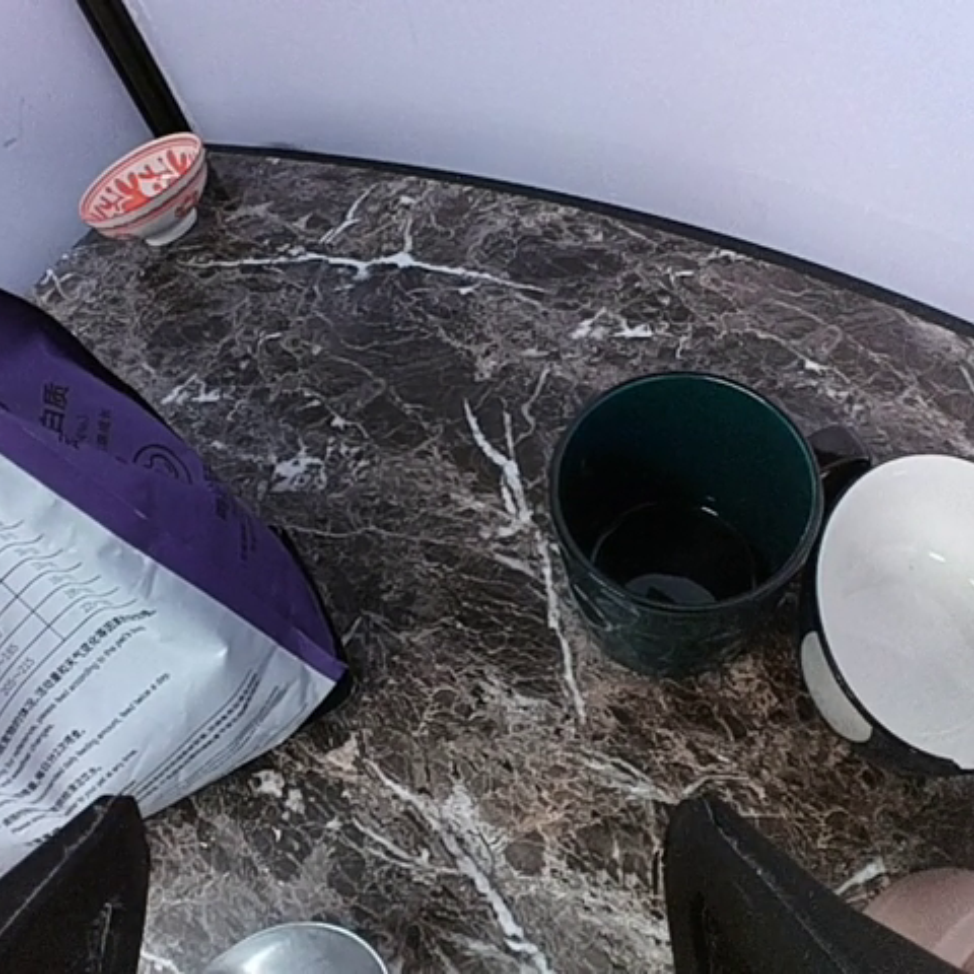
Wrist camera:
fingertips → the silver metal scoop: 133 millimetres.
